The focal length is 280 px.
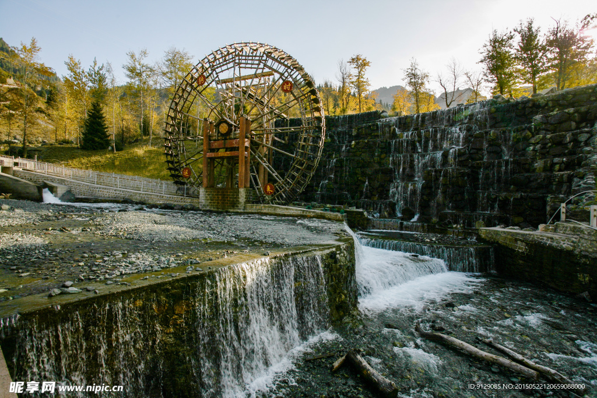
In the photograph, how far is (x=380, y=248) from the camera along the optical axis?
35.2 feet

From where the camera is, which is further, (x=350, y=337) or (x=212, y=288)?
(x=350, y=337)

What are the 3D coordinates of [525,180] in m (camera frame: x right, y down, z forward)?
(10.33, -0.85, 12.88)

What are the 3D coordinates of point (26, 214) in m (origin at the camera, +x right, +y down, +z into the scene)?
(-9.21, 0.53, 9.59)

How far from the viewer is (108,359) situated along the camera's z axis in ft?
9.86

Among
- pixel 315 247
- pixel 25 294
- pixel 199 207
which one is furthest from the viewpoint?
pixel 199 207

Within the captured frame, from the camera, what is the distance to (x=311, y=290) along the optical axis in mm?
5621

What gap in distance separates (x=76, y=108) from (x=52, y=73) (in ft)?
20.0

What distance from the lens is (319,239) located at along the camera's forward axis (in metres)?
7.40

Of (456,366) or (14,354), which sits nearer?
(14,354)

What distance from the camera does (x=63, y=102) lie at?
31875mm

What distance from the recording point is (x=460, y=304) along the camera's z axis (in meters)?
6.93

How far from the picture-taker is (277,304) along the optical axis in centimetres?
496

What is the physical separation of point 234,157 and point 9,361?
14.1 m

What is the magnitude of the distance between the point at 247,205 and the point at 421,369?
11.1 metres

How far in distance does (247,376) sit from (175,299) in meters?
1.70

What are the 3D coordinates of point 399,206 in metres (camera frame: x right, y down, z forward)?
(5.56, 0.42, 15.65)

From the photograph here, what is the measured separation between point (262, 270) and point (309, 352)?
165cm

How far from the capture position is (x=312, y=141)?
2317 cm

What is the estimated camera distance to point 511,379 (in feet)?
14.3

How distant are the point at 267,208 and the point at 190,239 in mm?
6943

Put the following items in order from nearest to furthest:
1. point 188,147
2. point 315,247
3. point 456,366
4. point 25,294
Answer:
1. point 25,294
2. point 456,366
3. point 315,247
4. point 188,147

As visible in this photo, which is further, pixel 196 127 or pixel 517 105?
pixel 196 127
